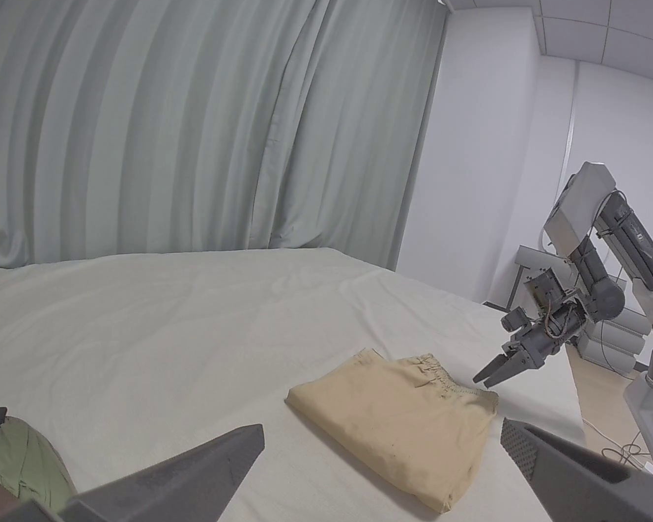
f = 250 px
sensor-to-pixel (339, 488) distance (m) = 0.21
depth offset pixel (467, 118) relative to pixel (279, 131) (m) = 0.56
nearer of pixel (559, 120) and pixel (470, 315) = pixel (470, 315)
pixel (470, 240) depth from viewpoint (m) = 1.85
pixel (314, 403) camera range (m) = 0.31
